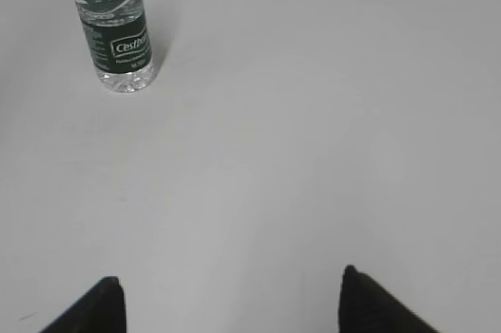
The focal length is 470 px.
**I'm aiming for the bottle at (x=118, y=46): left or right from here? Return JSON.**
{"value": "left"}

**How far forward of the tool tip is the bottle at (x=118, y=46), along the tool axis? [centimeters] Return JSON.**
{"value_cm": 36.6}

